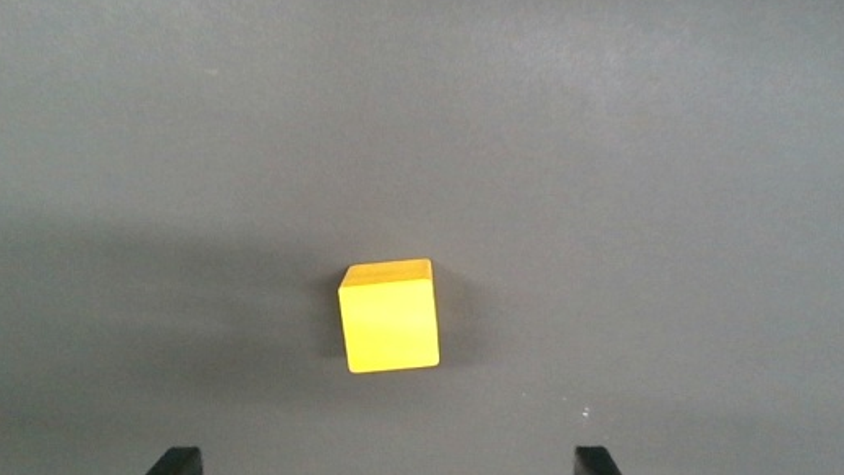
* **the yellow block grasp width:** 5 cm.
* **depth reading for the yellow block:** 34 cm.
